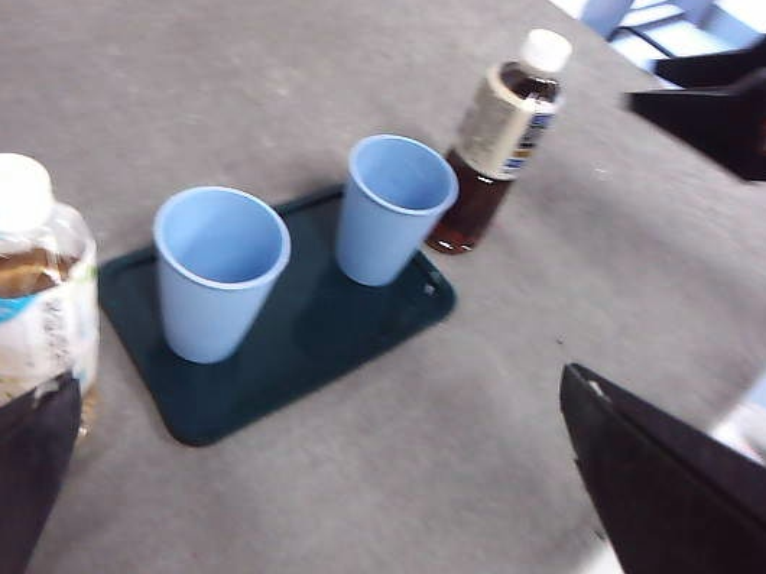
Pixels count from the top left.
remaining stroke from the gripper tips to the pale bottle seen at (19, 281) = 16 cm
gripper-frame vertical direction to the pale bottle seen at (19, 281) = down
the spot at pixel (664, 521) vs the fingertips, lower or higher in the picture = lower
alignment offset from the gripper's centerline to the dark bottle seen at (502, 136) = right by 14 cm / down by 4 cm
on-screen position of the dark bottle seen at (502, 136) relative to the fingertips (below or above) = above
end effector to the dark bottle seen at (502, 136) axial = 41 cm
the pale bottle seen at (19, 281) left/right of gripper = left
